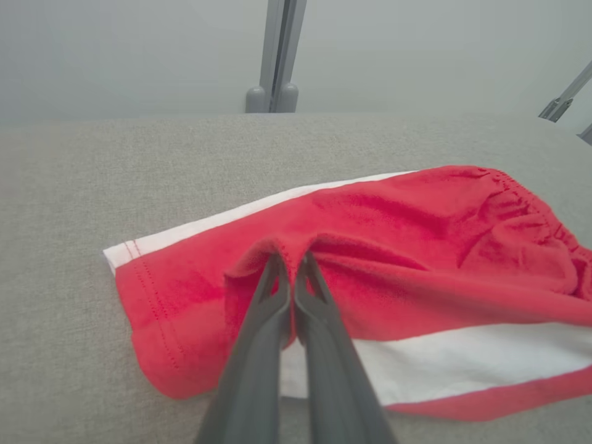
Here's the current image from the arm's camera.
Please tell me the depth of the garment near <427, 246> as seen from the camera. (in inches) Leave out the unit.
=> 9
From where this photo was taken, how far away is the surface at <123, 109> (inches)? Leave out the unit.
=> 21
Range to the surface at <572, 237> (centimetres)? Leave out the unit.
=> 23
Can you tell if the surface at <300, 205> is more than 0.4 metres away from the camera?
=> no
